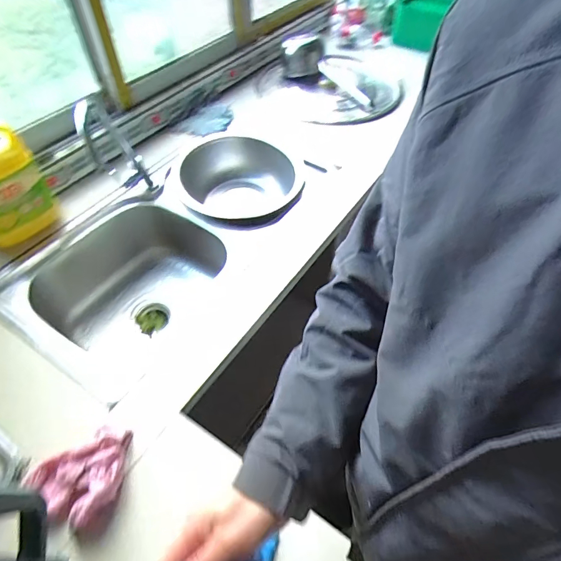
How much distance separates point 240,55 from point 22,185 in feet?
3.05

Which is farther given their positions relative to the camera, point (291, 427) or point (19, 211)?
point (19, 211)

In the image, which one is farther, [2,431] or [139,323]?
[139,323]

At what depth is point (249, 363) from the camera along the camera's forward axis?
0.89 metres

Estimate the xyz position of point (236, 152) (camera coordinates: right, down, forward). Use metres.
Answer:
(-0.119, -0.347, 1.056)

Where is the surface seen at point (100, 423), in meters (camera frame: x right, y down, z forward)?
(-0.272, 0.216, 0.591)

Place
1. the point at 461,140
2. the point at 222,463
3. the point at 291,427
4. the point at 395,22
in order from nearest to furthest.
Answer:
1. the point at 461,140
2. the point at 291,427
3. the point at 222,463
4. the point at 395,22

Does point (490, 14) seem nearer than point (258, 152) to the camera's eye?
Yes

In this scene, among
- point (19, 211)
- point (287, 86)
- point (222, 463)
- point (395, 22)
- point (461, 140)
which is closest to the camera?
point (461, 140)

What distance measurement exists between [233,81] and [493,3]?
1326 millimetres

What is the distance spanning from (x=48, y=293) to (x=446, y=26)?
88.3 cm

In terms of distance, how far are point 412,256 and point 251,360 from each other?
70.3 centimetres

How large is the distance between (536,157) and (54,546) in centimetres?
63.6

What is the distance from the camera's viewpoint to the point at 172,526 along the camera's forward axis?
514mm

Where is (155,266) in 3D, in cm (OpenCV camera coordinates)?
(-31.8, -3.6, 99.1)

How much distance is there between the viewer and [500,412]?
18.8cm

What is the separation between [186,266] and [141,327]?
19.4cm

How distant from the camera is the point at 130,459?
1.831 ft

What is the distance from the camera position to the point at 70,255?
2.835 feet

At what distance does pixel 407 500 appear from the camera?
0.26m

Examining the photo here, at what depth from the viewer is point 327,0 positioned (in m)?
1.97

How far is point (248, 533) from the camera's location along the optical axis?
324mm

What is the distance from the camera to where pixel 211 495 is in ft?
1.75
